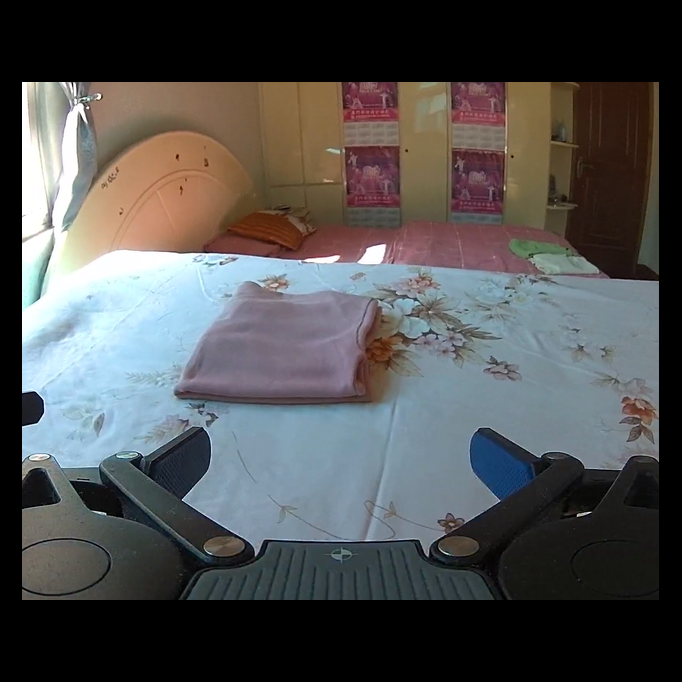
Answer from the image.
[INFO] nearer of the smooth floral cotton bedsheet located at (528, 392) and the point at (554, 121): smooth floral cotton bedsheet located at (528, 392)
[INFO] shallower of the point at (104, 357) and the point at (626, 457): point at (626, 457)
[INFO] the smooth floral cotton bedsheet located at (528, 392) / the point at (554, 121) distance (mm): 3044
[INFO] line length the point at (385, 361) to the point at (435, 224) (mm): 1858
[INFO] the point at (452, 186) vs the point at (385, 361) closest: point at (385, 361)
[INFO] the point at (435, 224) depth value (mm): 2192
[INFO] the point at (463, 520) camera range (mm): 314
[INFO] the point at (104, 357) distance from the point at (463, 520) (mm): 576
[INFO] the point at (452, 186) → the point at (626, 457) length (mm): 2600
